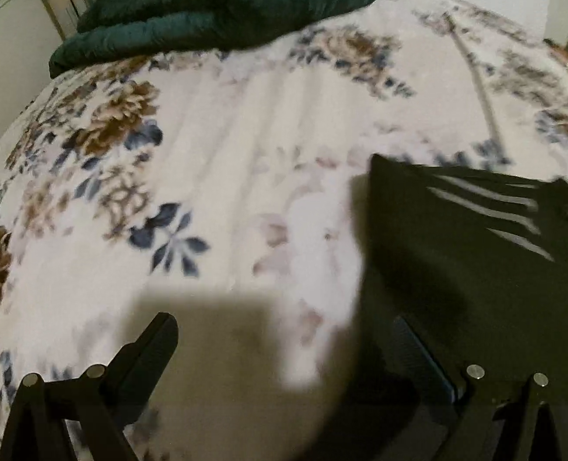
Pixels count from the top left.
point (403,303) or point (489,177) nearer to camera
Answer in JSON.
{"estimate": "point (403,303)"}
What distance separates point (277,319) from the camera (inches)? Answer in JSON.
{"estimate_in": 6.9}
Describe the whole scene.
A pale cover printed with brown and blue flowers fills most of the view, and a dark cloth item with light stripes lies on its right side. A dark green, padded-looking fabric runs along the top left. Black gripper fingers reach in from the bottom, and a soft shadow falls on the cover.
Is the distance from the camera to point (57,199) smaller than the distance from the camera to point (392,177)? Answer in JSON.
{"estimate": false}
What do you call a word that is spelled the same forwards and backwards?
A palindrome
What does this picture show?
A dark piece of fabric with pale stripes lies on a flower-patterned bedspread, with black gripper fingers at the bottom of the view.
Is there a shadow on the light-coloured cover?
Yes, a soft shadow falls on it.
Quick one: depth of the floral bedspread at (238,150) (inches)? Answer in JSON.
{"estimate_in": 9.6}
